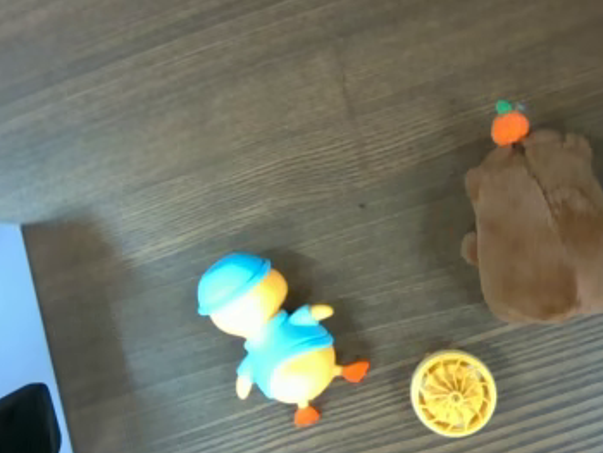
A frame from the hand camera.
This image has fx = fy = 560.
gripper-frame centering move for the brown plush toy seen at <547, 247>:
right 0.105m, down 0.065m
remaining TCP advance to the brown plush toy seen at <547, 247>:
0.179m
